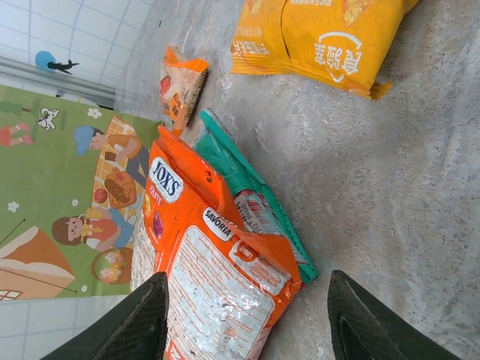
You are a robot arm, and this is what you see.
Vertical direction in the photo, the orange-red packet at (x=217, y=285) to the teal-edged packet at (x=259, y=202): up.
With respect to the fingertips, the orange-red packet at (x=217, y=285) shows up on the left side of the frame.
